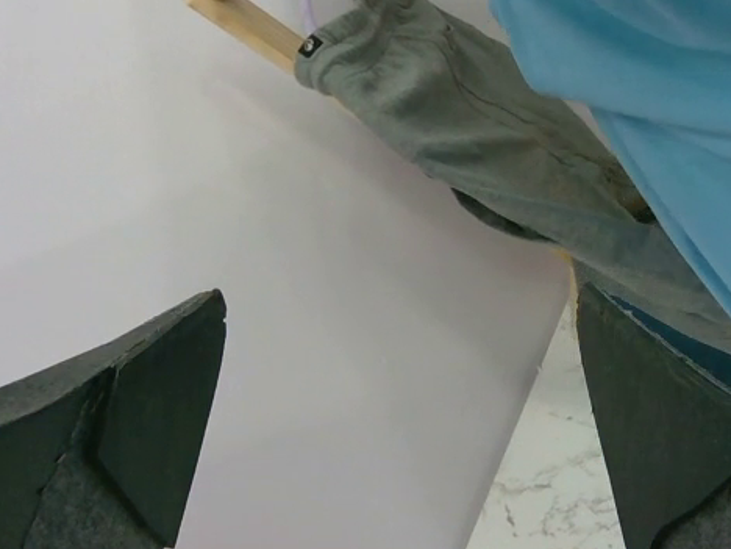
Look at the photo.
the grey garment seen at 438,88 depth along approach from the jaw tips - 13in.
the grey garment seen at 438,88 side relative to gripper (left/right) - Right.
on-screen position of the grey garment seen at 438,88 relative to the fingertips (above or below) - Above.
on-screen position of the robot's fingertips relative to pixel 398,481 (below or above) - Above.
